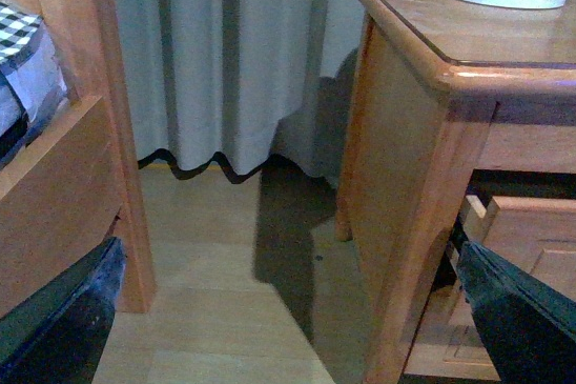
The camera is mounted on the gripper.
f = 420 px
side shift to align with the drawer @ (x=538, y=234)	0.247 meters right
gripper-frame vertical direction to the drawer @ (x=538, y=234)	down
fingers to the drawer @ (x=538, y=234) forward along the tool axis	0.213 meters
